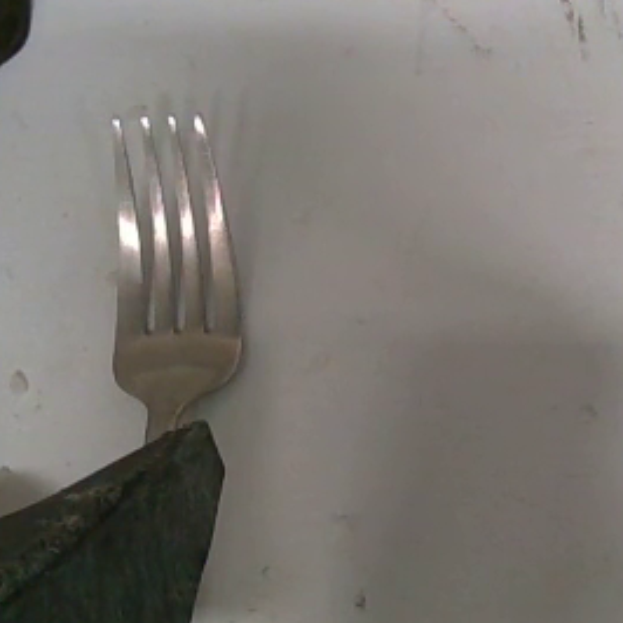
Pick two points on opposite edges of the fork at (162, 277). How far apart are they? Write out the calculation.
Physical span ≈ 2.6 cm
Edge pixels: (118, 277), (235, 277)
Apparent span = 235 − 118 = 117 px
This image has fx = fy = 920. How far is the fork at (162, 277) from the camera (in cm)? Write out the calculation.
Depth = focal length × physical span / apparent span = 920 × 2.6 / 117 = 20.4 cm
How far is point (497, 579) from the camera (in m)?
0.17
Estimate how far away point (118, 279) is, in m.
0.20
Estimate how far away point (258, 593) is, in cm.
17.7
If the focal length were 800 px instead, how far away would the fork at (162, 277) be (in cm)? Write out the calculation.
Depth = focal length × physical span / apparent span = 800 × 2.6 / 117 = 17.8 cm
